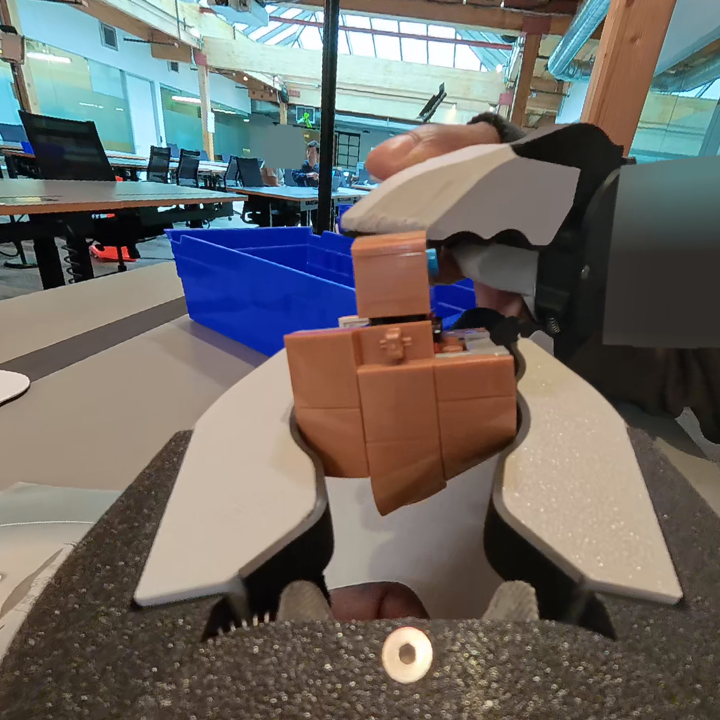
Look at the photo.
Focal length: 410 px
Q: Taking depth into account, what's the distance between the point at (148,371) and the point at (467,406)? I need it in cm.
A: 38.2 cm
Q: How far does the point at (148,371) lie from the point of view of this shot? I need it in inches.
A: 15.9 in
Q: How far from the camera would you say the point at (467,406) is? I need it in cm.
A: 8.6 cm
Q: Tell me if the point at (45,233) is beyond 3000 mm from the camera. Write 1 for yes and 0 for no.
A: 0
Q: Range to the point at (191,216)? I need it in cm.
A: 271.4 cm
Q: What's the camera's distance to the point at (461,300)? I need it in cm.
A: 46.7 cm
